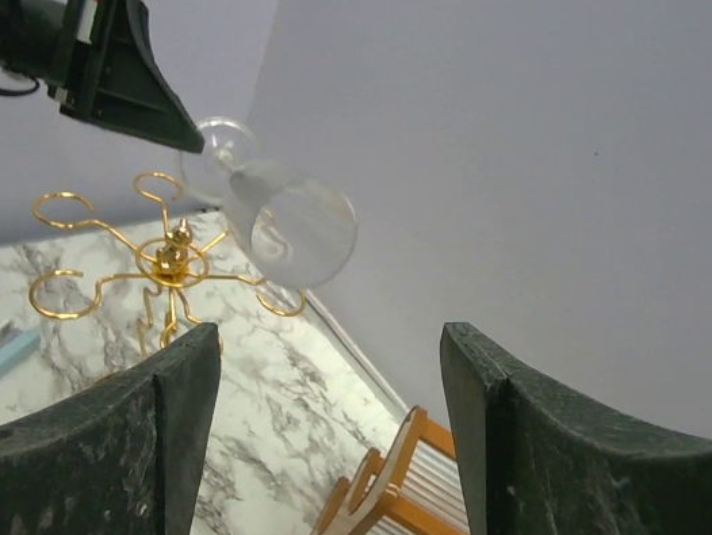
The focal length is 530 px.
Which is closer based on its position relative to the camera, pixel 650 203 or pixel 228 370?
pixel 650 203

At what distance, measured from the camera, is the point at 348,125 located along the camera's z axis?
2.775ft

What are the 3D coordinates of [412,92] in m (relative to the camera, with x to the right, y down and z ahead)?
(0.079, -0.247, 0.751)

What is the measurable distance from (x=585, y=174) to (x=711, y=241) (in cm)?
14.8

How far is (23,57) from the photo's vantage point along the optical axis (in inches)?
14.06

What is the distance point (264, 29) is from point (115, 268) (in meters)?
0.47

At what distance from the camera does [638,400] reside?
63.2 cm

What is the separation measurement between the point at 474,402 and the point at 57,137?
2.765 feet

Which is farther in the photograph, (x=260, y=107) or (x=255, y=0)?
(x=260, y=107)

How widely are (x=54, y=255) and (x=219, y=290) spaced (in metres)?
0.26

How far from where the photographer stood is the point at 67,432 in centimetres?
7.4

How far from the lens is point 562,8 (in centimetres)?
59.0

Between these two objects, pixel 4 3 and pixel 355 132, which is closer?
pixel 4 3

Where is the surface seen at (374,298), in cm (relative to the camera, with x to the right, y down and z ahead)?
(3.0, 5.2, 89.5)

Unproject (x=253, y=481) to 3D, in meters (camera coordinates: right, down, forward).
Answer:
(-0.132, 0.276, 0.687)

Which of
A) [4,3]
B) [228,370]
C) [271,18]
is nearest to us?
[4,3]

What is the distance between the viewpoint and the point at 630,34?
0.55m

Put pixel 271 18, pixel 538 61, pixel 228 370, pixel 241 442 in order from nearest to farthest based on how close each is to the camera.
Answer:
pixel 538 61
pixel 241 442
pixel 228 370
pixel 271 18

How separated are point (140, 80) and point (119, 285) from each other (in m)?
0.53

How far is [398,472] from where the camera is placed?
414 millimetres

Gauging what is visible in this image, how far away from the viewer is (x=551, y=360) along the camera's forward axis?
2.289ft

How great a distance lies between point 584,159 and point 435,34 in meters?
0.26

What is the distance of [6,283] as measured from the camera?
0.76 metres
